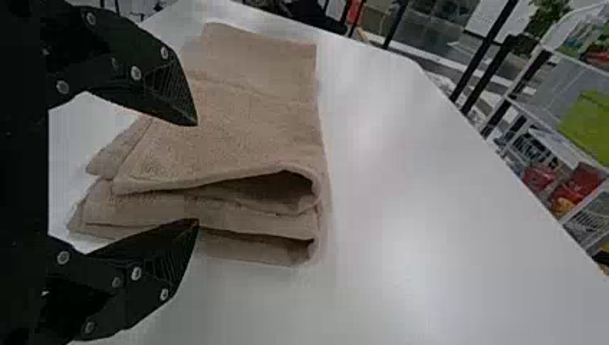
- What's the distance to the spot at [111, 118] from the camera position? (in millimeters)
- About 284 millimeters from the camera.
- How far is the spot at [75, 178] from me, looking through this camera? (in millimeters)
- 220 millimeters or so.
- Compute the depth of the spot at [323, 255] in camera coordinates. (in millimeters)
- It's roughly 237 millimeters from the lens.
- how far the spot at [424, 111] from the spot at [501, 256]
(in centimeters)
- That's roughly 32.0 centimeters.
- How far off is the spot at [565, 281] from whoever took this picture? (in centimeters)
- Estimated at 29.6 centimeters.
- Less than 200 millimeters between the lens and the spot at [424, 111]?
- No.
